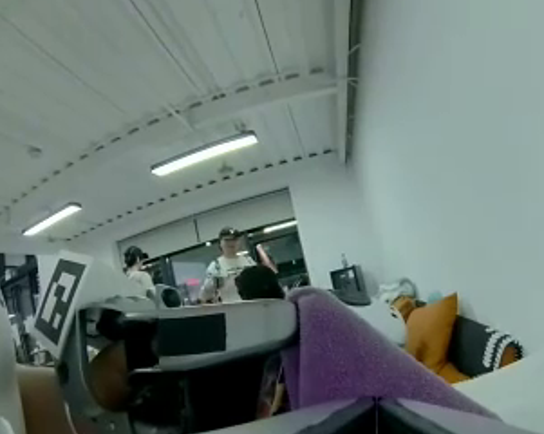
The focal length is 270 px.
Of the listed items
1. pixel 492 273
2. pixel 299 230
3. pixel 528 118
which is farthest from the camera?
pixel 299 230

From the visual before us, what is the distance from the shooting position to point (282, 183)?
4414 mm

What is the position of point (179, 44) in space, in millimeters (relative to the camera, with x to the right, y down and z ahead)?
(-770, -1304, 2092)

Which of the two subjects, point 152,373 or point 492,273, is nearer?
point 152,373

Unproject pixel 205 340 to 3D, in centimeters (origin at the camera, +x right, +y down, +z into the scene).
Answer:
(-3.7, 6.0, 13.6)

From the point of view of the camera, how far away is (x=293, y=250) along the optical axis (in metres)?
4.29

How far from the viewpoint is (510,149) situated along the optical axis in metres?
0.53

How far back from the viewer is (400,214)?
1.88 metres

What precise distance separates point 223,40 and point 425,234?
2.08 metres

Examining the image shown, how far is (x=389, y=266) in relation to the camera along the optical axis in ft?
9.08

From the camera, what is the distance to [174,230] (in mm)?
4987

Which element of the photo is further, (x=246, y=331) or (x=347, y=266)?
(x=347, y=266)

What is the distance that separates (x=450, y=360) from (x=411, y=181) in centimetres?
103.3

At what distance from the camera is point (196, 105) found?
2846 mm

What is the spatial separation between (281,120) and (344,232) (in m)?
1.74

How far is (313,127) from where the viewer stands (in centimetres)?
352.9

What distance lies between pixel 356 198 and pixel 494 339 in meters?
3.38

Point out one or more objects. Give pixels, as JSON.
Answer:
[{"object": "purple cloth", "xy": [347, 349]}]
